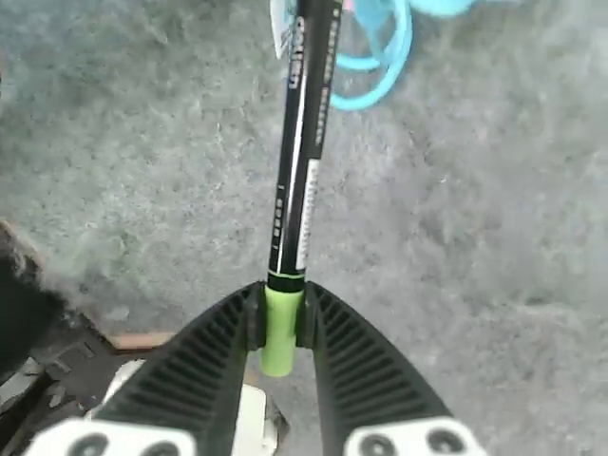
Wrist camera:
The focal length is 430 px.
### Give the depth of the black pen at (x=299, y=190) relative to the camera. In cm, please. Roughly is fine. Just the number.
11

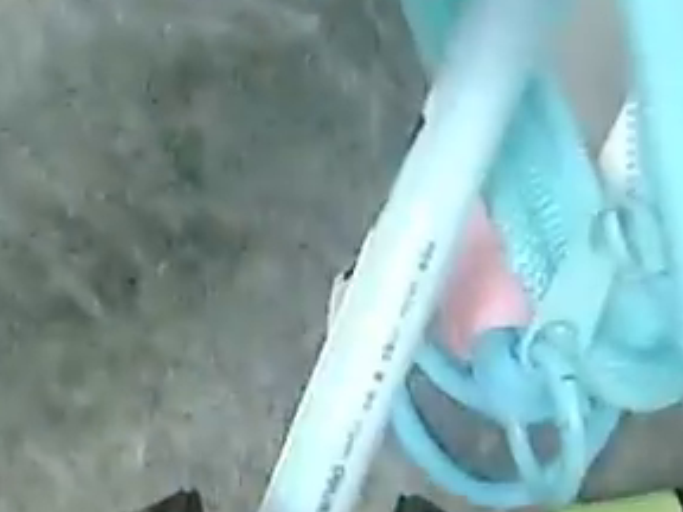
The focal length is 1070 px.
### Give the depth of the light blue pen at (x=383, y=314) relative to the camera. In cm, please. Roughly is fine. Just the number.
13

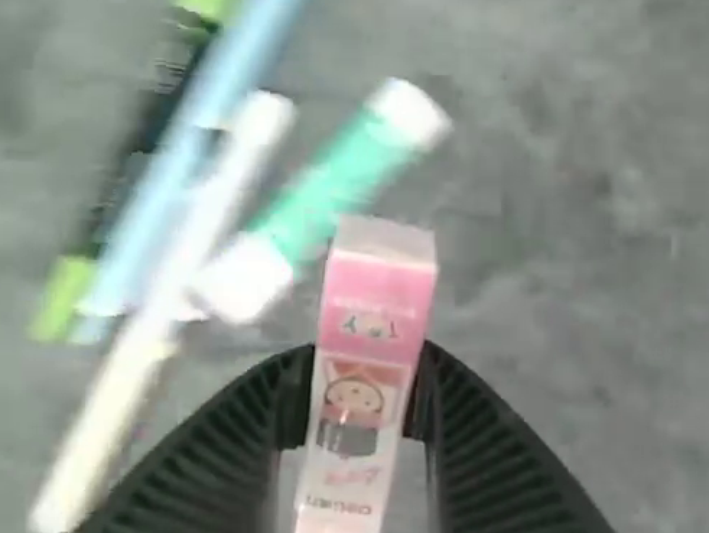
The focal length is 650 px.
### Give the depth of the pink eraser at (x=374, y=289) relative to the camera. In cm, please. Roughly is fine. Just the number.
11

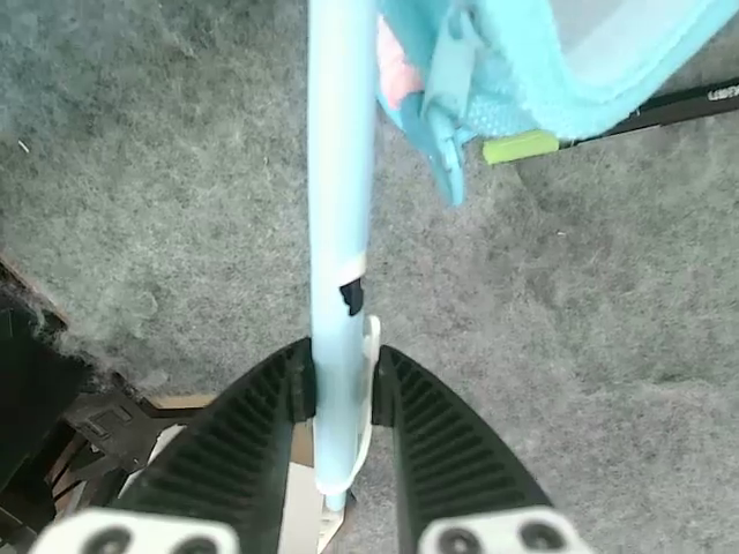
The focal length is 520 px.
### Give the depth of the surface at (x=415, y=506) relative to the camera. In cm, please. Roughly is fine. Just the number.
8

